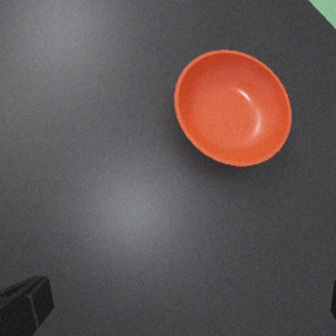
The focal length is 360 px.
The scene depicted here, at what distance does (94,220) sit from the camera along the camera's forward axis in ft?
0.902

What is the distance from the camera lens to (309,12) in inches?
14.41

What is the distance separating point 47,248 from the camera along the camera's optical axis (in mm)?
263

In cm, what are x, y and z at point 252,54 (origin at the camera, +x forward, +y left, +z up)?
(33.6, -8.0, 11.1)

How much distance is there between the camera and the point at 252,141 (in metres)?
0.307

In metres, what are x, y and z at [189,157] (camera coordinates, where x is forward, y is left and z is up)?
(0.300, -0.018, 0.009)

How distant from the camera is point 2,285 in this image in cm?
25.0

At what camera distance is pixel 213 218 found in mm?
293

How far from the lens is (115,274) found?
0.269 m

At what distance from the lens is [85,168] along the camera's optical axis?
0.926 feet

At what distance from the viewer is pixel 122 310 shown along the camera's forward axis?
0.263m
